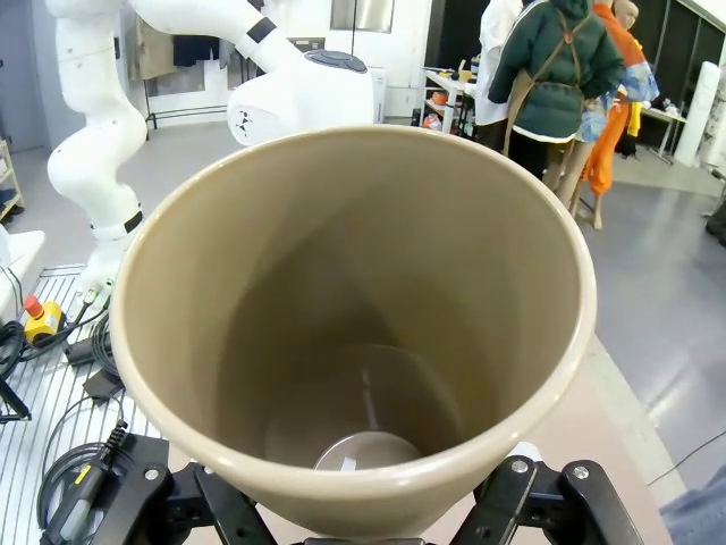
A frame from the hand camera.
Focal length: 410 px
**Which of the surface at x=56, y=395 and the surface at x=170, y=152 is the camera farther from?
1: the surface at x=170, y=152
2: the surface at x=56, y=395**
1

**What is the distance between the camera and the surface at x=28, y=135?
1: 1.6 meters
2: 3.0 meters**
2

**How far does the surface at x=546, y=98 lie from the point of view of this shot?
1: 1.5 meters
2: 2.8 meters
3: 0.8 meters**
1

**What depth does the camera see the surface at x=632, y=70 at?
1: 9.4 meters
2: 5.1 meters
3: 2.8 meters
4: 1.5 meters**
4

